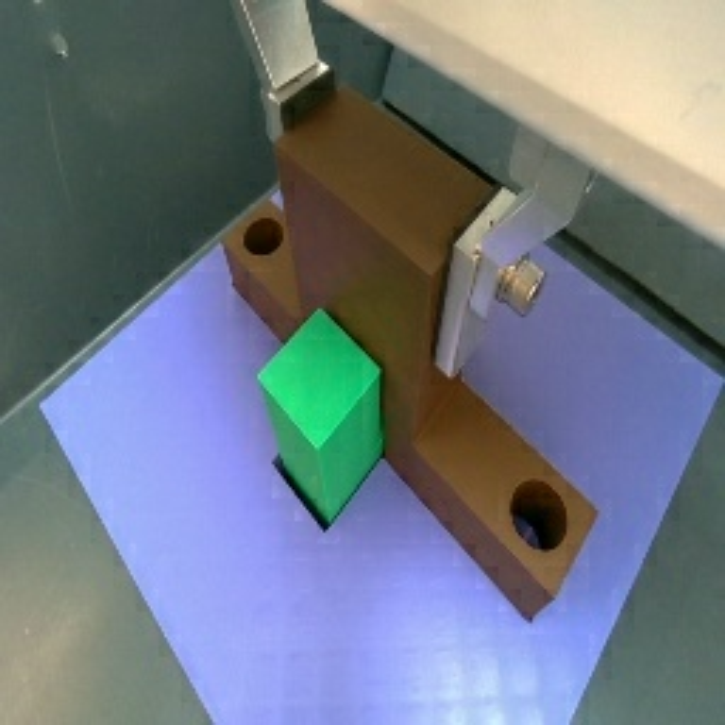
Of the pair pixel (210, 511) and pixel (494, 134), the one farther out is pixel (494, 134).
Relative to pixel (604, 480), pixel (723, 363) is further back by 8.6 centimetres.
Pixel (219, 346) lies at roughly 21.9 centimetres from the camera.
The distance from the camera to pixel (417, 346) is 12.9 centimetres.
The segment joining pixel (219, 346) and pixel (723, 363) has a length of 30.1 centimetres.
The direct distance between pixel (494, 134) and pixel (604, 480) works out to 21.8 centimetres.
The camera is separated from pixel (128, 97) by 25.9 centimetres.
